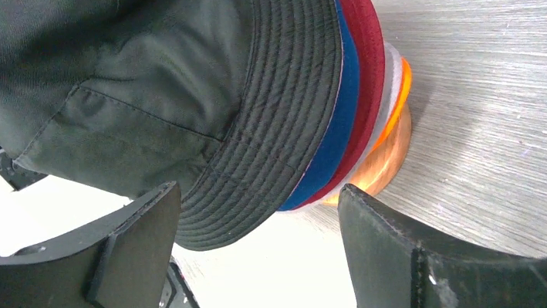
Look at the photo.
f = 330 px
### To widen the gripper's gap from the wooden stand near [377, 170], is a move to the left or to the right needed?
Left.

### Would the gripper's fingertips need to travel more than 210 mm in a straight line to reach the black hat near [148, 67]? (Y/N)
N.

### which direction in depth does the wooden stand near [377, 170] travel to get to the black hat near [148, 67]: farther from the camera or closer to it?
Closer.

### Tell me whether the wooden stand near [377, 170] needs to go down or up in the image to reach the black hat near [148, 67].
Up.

